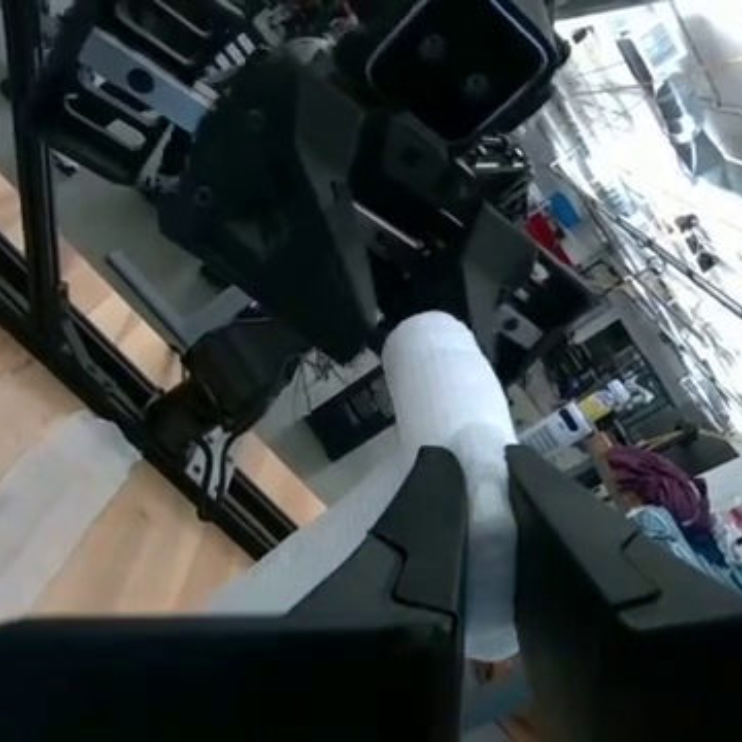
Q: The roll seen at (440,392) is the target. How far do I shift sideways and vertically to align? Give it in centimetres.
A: 0.5 centimetres to the left and 0.8 centimetres up
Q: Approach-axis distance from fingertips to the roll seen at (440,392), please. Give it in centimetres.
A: About 1.6 centimetres
